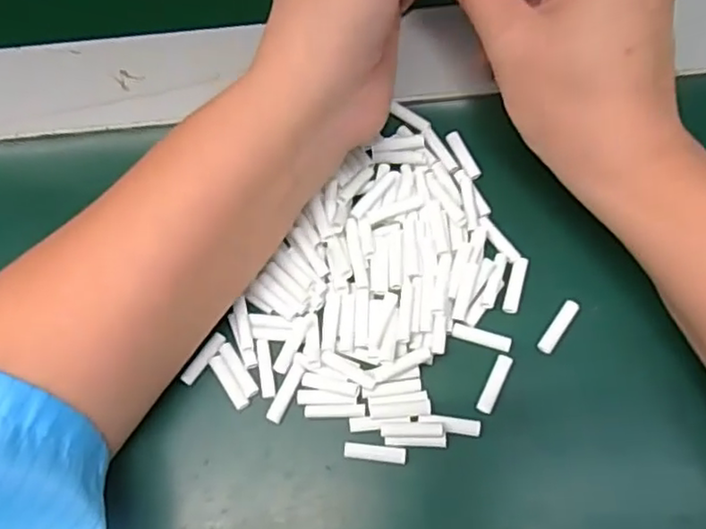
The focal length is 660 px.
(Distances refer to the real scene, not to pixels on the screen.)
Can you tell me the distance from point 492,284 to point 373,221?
0.053 meters

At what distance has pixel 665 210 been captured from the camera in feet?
0.722

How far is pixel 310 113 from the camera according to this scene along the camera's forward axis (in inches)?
8.85

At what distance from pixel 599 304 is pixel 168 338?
161mm

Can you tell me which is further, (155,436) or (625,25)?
(155,436)

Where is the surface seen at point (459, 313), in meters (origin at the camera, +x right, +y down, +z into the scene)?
(0.041, 0.019, 0.254)

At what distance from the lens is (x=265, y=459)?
0.245 m

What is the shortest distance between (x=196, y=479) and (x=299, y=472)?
3.8cm

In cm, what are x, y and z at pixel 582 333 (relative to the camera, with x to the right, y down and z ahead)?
(8.8, 2.7, 25.3)

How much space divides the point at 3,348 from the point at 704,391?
23.8 cm

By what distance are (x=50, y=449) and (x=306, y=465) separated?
0.292ft

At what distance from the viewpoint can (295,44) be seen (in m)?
0.222

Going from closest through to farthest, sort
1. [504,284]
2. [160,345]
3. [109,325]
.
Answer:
1. [109,325]
2. [160,345]
3. [504,284]

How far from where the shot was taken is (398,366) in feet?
0.809

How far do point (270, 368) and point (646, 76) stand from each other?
0.555ft

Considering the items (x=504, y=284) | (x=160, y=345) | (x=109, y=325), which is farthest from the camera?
(x=504, y=284)

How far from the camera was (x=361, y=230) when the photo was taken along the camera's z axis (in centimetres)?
26.3

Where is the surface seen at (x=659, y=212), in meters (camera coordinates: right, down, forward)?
(0.103, -0.018, 0.221)

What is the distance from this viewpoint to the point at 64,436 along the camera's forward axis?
199mm

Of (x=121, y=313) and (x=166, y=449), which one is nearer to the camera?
(x=121, y=313)

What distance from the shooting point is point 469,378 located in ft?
0.819

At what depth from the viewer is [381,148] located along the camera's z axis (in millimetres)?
280

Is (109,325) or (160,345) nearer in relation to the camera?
(109,325)
